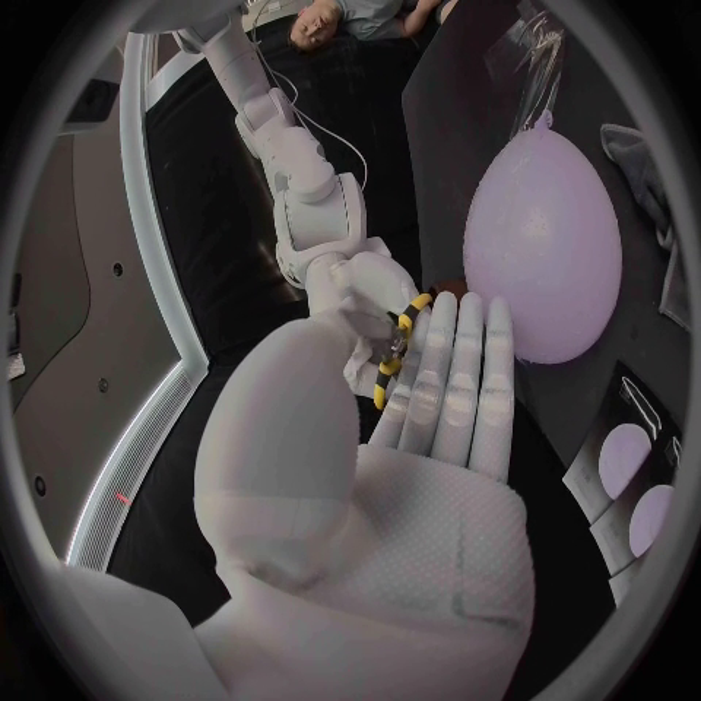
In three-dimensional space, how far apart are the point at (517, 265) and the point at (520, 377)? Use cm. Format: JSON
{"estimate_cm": 26}

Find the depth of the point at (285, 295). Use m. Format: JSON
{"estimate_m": 1.32}

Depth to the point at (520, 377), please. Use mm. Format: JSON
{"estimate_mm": 279}

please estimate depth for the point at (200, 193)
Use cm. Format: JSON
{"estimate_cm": 92}

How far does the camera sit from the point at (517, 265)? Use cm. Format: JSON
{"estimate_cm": 11}

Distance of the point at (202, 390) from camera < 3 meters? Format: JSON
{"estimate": true}

